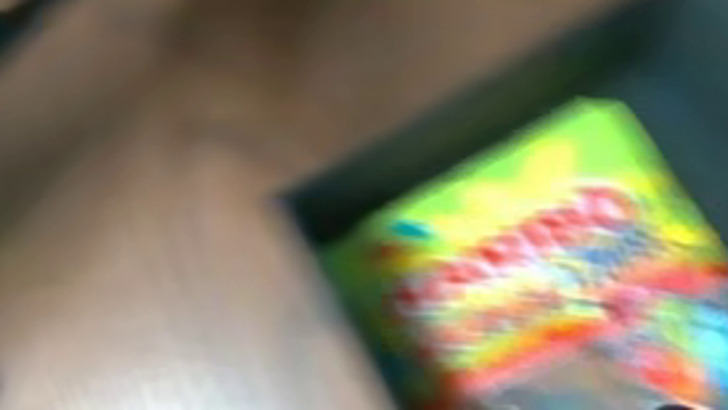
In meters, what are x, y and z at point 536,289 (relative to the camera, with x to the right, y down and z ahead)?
(0.068, 0.034, 0.373)

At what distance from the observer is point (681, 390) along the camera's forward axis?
35.4 centimetres

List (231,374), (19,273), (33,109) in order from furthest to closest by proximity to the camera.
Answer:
(33,109) > (19,273) > (231,374)

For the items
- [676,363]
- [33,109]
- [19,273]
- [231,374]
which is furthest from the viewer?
[33,109]

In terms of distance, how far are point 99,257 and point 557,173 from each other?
0.222m

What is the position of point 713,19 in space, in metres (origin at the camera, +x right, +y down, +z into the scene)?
(0.128, -0.070, 0.345)

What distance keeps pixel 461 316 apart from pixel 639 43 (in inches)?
5.45

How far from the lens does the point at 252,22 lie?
0.453m

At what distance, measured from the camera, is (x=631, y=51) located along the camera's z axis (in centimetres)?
38.9

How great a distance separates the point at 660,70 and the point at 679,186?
53 millimetres

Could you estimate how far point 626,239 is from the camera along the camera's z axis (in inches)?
14.87

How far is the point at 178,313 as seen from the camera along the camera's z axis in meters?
0.410

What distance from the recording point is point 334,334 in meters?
0.397

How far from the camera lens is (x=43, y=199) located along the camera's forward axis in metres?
0.439

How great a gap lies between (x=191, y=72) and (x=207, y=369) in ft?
0.513

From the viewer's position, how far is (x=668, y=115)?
0.403 metres

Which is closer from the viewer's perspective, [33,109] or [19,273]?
[19,273]

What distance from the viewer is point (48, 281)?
425 mm

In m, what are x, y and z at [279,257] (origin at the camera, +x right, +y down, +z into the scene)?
(-0.042, 0.025, 0.412)

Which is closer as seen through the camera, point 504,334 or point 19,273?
point 504,334

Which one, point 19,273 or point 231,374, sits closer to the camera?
point 231,374

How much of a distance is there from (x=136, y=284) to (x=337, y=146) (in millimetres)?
121

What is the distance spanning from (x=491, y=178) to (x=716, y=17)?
10.7 cm
